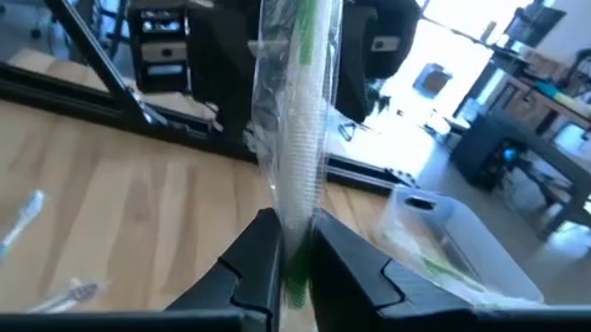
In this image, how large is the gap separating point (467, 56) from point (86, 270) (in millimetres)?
4560

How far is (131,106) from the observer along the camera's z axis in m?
0.575

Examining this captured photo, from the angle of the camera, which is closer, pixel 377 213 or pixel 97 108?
pixel 97 108

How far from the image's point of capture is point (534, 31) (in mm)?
3784

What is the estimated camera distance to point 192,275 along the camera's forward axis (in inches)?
16.35

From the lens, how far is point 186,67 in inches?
9.78

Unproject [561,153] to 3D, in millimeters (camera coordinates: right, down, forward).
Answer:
(1984, -94, 3174)

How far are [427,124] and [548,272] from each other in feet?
6.304

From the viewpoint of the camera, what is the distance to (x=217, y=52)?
22.6cm

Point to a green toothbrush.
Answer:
(295,88)

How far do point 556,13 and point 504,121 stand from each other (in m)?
1.128

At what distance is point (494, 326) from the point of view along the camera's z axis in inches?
1.43

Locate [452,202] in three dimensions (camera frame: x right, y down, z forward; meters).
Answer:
(0.255, 0.059, 0.687)

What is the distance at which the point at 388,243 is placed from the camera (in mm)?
588

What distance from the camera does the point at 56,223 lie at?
0.395 metres

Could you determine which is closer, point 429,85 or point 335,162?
point 335,162

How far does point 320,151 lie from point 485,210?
3.348 meters

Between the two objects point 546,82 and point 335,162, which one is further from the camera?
point 546,82
